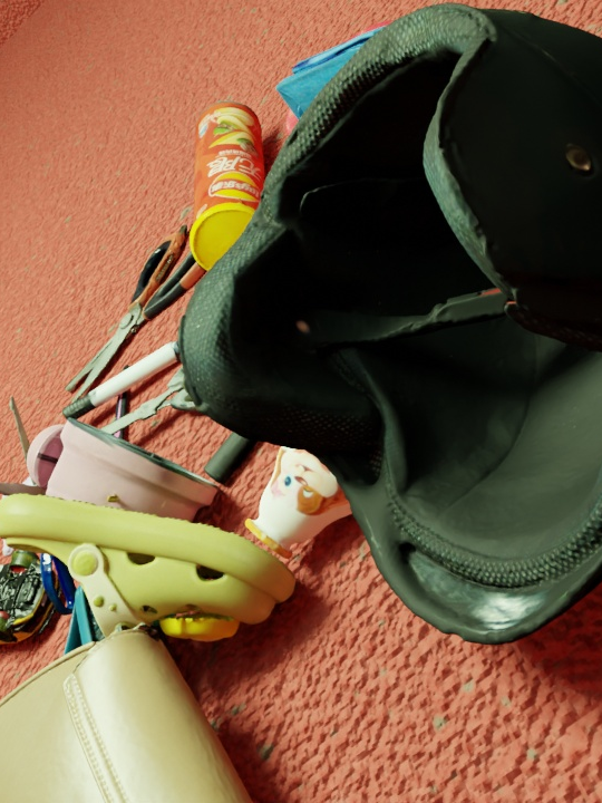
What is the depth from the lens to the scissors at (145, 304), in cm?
101.4
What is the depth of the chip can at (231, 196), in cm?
96.6
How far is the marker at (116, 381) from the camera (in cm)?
92.0
